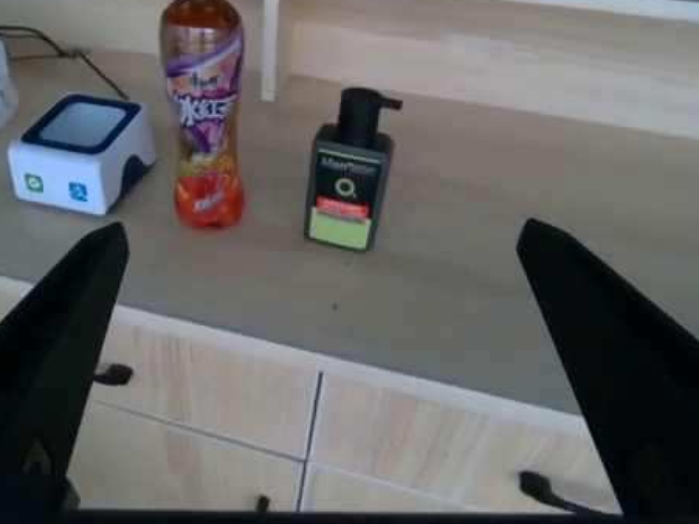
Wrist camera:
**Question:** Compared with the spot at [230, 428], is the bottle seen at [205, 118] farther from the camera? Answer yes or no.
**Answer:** No.

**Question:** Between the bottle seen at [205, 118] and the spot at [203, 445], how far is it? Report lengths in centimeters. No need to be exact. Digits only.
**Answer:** 31

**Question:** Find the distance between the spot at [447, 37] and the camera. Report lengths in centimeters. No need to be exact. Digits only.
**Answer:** 68

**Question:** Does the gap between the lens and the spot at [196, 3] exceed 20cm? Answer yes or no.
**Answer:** Yes.

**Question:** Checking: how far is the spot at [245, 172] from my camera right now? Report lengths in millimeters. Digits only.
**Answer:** 524

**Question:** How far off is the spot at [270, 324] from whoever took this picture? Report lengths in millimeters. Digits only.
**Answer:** 371

